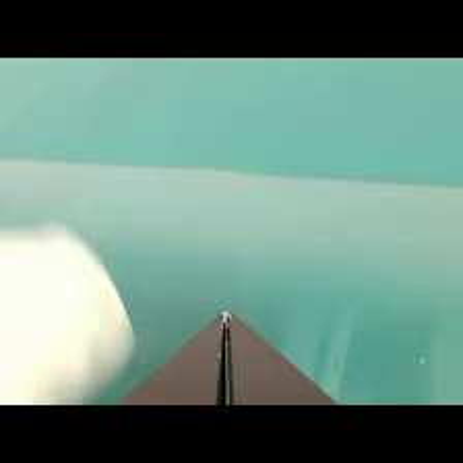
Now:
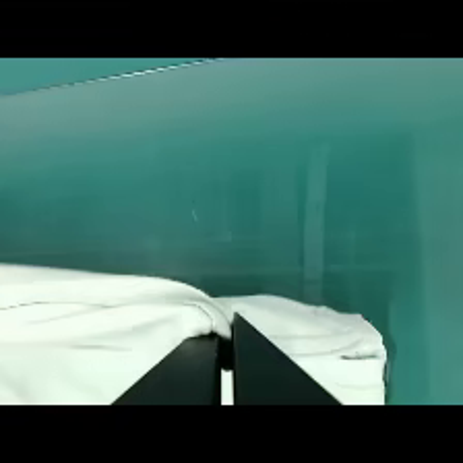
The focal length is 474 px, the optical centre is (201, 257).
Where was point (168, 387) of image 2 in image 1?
on the gripper
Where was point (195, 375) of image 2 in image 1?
on the gripper
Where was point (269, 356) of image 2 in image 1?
on the gripper
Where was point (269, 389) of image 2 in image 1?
on the gripper
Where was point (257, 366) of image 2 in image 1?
on the gripper
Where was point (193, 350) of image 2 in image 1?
on the gripper
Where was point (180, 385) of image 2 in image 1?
on the gripper
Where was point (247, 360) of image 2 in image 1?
on the gripper
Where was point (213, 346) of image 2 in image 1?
on the gripper
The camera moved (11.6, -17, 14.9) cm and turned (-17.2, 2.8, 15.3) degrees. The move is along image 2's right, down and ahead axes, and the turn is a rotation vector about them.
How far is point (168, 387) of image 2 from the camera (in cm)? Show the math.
Same point in image 1: it moves with the camera, so can't triangulate
Depth by eye ~ 11.2 cm
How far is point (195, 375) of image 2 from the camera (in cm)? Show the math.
Same point in image 1: it moves with the camera, so can't triangulate
Depth by eye ~ 11.9 cm
